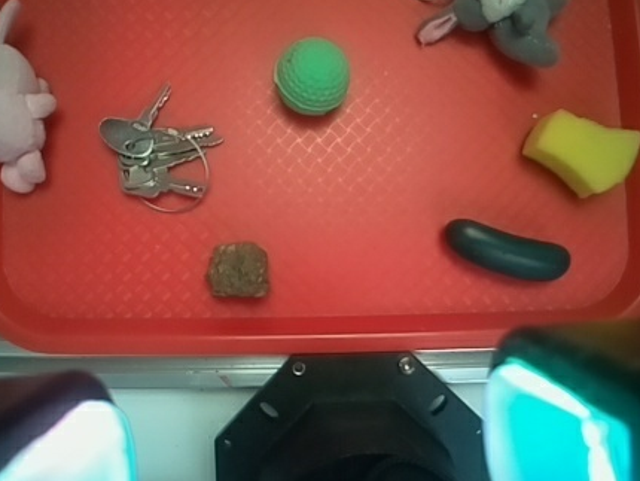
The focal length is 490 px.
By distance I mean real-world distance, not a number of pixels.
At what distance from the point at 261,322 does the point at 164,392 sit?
0.226ft

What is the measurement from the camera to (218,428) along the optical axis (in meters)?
0.279

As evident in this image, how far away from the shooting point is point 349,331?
27.3 centimetres

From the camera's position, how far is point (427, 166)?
0.290 metres

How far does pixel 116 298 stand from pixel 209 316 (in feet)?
0.178

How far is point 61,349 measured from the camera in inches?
10.55

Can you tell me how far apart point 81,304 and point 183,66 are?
5.97 inches

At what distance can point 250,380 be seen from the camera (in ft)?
0.918

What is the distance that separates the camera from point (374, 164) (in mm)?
289

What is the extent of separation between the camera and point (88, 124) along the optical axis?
11.12 inches

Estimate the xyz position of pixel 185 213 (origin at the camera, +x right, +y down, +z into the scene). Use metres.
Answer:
(-0.078, -0.015, 0.283)

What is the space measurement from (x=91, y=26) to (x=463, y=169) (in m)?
0.240

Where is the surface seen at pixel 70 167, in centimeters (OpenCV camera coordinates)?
(-14.6, -4.3, 28.1)

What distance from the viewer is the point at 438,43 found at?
29.3cm

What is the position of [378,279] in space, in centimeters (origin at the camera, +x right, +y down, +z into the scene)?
(3.4, 2.2, 28.6)

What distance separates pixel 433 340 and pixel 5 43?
0.308 m

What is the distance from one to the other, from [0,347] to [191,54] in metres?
0.206

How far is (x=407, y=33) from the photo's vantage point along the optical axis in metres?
0.292
